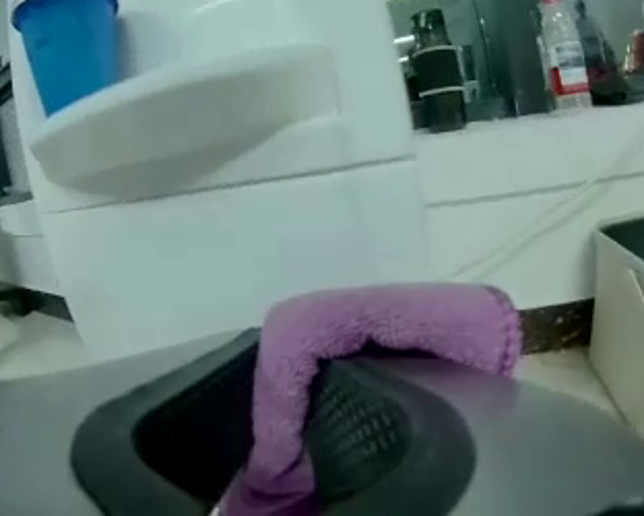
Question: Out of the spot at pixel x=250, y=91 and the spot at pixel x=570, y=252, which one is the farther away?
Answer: The spot at pixel x=570, y=252

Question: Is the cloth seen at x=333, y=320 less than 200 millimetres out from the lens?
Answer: Yes

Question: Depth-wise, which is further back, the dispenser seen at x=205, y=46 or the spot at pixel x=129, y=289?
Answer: The spot at pixel x=129, y=289

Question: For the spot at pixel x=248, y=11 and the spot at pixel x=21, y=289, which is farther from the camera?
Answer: The spot at pixel x=21, y=289

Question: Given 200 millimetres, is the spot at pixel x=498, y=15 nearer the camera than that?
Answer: No

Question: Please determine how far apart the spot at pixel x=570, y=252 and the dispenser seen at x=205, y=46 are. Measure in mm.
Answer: 547 millimetres

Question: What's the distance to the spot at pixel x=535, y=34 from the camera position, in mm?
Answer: 483 millimetres

